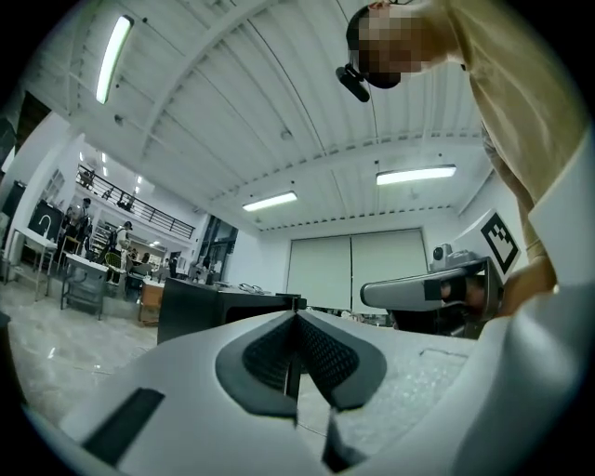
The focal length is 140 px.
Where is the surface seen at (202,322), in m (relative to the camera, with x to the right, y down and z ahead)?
(-0.233, 0.203, 0.275)

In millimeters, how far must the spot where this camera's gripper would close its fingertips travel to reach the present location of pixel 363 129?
2093

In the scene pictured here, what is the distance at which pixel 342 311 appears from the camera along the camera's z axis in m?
2.97

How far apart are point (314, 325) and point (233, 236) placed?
5435mm

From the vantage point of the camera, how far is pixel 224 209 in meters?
3.44

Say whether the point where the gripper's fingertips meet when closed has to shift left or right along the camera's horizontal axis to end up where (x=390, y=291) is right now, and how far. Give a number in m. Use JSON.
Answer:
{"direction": "right", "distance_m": 0.084}

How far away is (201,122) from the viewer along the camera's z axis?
134.2 cm

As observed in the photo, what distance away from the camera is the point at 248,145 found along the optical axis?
176.6 cm

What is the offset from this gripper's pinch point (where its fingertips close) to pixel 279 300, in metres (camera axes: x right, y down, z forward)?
(-0.081, 0.189, 0.413)

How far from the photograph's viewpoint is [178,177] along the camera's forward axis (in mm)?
2298

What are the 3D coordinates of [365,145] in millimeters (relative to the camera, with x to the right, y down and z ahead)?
(925, -1281, 1609)

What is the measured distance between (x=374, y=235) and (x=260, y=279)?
11.275ft

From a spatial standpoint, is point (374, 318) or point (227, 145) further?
point (374, 318)

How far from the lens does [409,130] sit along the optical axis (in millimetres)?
1244

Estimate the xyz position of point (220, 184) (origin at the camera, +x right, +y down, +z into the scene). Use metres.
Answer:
(-1.593, -1.127, 2.589)

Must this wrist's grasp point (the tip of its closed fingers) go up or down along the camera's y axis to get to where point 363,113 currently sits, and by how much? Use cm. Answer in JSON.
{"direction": "up", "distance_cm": 150.5}

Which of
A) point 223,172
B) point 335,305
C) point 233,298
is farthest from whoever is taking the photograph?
point 335,305

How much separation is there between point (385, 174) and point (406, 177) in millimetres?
316

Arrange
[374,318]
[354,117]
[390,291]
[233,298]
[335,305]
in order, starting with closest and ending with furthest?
[390,291], [233,298], [354,117], [374,318], [335,305]

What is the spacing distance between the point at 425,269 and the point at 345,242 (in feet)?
6.73

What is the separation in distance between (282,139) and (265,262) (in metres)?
3.40

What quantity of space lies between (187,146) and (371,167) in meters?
2.98

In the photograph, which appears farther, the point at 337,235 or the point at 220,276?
the point at 220,276

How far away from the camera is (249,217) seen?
3.81 metres

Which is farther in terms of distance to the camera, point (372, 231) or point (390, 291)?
point (372, 231)

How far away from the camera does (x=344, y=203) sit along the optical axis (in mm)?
2919

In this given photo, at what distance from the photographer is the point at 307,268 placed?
3.79 meters
